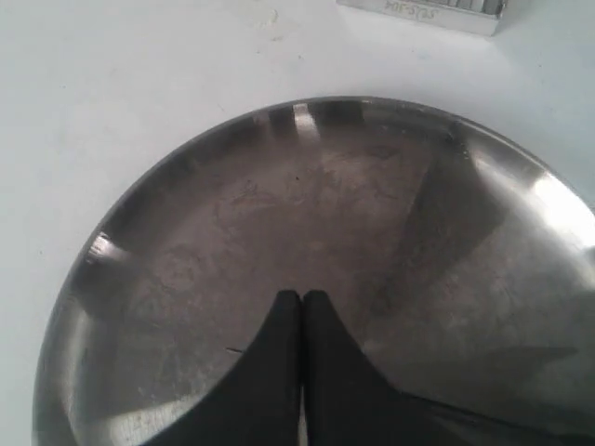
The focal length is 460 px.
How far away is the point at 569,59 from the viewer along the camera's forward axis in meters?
0.253

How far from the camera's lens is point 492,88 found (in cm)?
24.8

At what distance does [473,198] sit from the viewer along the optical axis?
0.736ft

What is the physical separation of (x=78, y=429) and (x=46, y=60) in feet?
0.698

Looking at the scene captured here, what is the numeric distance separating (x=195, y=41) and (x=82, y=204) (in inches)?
4.70

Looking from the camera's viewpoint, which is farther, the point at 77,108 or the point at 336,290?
the point at 77,108

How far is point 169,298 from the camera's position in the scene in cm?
21.0

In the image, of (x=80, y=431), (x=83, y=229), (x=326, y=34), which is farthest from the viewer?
(x=326, y=34)

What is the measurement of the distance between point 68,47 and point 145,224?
0.142 m

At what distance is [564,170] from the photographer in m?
0.225

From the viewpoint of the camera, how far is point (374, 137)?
0.238 metres

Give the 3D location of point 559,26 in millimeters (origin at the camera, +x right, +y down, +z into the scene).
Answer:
(150, -100, 263)

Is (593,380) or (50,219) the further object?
(50,219)

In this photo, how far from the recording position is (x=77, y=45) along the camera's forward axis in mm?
287

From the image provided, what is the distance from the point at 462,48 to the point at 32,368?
0.269m

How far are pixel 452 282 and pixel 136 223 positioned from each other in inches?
5.92

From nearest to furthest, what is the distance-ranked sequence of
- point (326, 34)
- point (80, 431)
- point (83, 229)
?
point (80, 431) → point (83, 229) → point (326, 34)

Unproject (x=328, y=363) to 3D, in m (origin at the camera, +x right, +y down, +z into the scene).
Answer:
(0.006, 0.029, 0.082)

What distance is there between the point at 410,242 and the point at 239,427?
16.8 cm

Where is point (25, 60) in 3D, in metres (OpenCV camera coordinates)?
(-0.166, -0.087, 0.284)

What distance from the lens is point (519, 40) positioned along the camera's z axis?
261 millimetres

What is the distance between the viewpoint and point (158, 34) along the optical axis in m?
0.285
